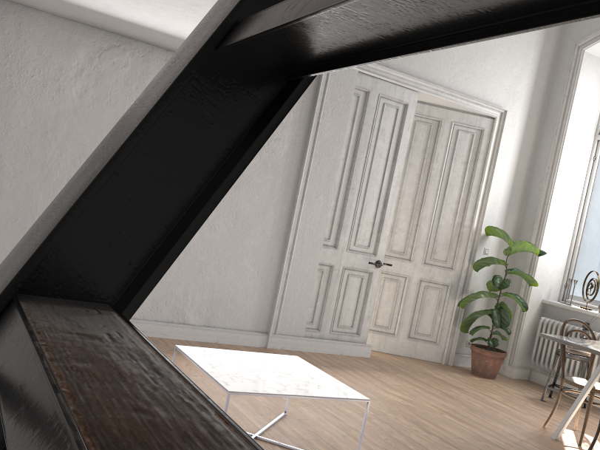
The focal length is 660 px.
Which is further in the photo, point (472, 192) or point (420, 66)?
point (472, 192)

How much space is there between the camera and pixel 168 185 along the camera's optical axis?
476 millimetres

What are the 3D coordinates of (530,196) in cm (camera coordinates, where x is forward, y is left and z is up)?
(768, -267, 32)

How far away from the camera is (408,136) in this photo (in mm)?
6887

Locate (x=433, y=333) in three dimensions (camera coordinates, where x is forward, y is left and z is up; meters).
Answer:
(7.42, -1.51, -1.23)

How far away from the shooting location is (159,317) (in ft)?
19.0

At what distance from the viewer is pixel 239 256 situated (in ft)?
20.0

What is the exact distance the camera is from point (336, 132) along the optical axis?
6.44 meters

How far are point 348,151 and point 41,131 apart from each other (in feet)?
9.49

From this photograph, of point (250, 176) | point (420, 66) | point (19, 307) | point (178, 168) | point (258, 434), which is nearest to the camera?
point (19, 307)

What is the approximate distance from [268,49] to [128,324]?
21cm

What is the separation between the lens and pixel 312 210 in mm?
6403

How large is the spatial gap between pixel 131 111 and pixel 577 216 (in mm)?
7882

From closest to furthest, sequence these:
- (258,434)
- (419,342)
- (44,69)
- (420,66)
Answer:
(258,434)
(44,69)
(420,66)
(419,342)

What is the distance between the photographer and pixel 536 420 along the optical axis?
5624 mm

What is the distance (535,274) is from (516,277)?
0.27 m

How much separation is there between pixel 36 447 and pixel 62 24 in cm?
550

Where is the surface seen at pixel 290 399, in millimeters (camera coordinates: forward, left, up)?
(4663, 66, -1251)

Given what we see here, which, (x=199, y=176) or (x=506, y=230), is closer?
(x=199, y=176)

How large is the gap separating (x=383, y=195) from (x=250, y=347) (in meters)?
2.10

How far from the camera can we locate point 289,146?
6.22 metres

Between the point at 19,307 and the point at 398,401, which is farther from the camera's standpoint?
the point at 398,401

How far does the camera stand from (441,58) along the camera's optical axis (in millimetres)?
6954
